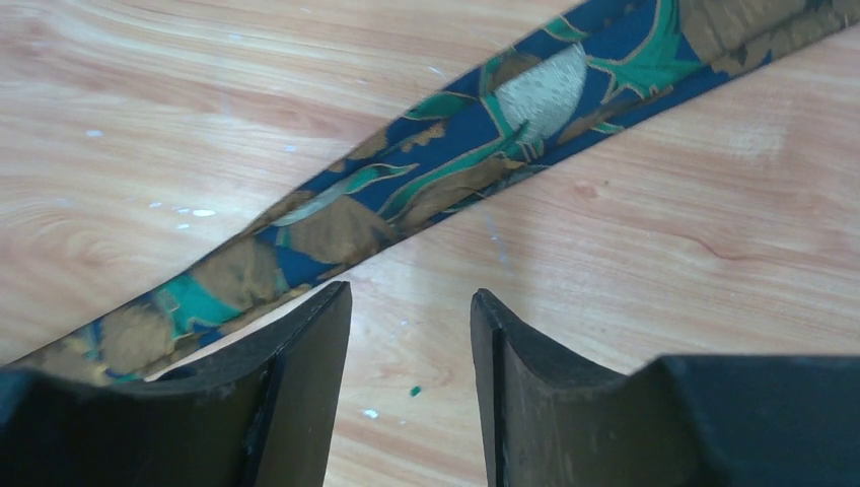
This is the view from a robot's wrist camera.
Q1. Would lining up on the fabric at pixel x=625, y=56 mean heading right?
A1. Yes.

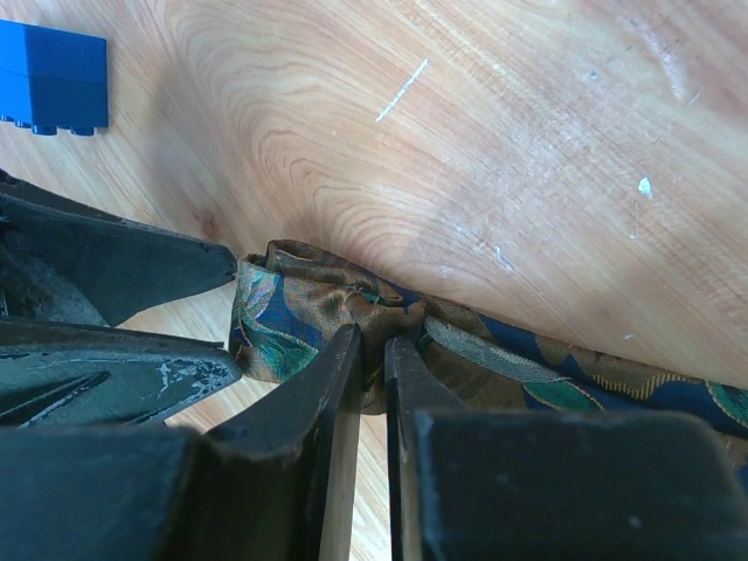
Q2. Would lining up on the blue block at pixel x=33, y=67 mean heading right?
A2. No.

